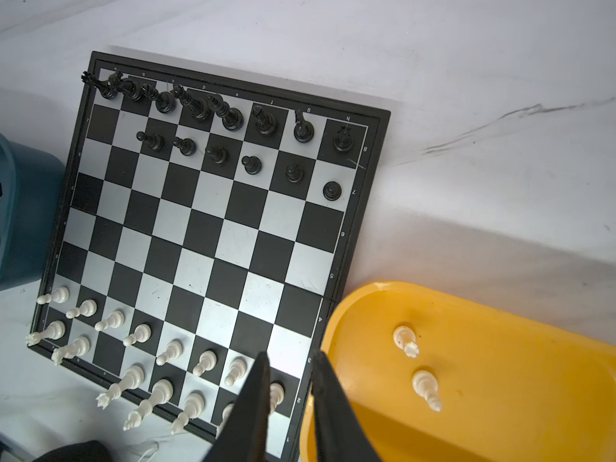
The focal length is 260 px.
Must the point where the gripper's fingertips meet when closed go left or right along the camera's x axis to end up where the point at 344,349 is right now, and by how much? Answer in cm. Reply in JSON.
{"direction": "right", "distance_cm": 4.1}

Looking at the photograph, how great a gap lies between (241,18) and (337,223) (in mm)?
222

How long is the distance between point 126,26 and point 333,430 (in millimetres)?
398

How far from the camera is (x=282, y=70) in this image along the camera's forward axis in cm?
25.1

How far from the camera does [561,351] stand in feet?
0.740

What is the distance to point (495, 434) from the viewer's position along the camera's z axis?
23.4cm

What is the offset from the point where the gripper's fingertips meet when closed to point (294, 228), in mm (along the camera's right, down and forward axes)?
(-5, -49, 136)

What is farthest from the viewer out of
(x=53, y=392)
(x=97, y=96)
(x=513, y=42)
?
(x=53, y=392)

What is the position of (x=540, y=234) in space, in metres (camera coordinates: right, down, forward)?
(0.190, 0.002, 0.228)

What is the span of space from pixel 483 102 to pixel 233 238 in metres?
0.247

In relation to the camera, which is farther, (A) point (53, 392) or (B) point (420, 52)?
(A) point (53, 392)

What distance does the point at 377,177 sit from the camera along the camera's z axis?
24.2 centimetres

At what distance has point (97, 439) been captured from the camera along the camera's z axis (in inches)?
11.31

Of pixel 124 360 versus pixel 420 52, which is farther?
pixel 124 360

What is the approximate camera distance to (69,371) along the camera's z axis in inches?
11.42

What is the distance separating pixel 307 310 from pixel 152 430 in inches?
8.76

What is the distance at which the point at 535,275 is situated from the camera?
229mm

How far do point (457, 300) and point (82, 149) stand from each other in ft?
1.215

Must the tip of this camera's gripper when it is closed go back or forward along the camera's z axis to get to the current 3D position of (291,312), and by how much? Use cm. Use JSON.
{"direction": "forward", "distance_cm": 13.8}

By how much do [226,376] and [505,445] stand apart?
0.776 ft

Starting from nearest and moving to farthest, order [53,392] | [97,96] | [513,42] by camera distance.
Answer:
[513,42], [97,96], [53,392]

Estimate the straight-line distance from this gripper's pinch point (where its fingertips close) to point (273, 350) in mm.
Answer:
153

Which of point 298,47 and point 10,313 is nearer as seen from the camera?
point 298,47

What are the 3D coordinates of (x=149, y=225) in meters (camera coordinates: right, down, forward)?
(-0.161, -0.006, 0.250)

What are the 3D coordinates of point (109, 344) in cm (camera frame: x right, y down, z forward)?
(-20.7, 11.0, 25.9)

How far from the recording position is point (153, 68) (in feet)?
0.804

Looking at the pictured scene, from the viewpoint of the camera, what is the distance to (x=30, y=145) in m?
0.291
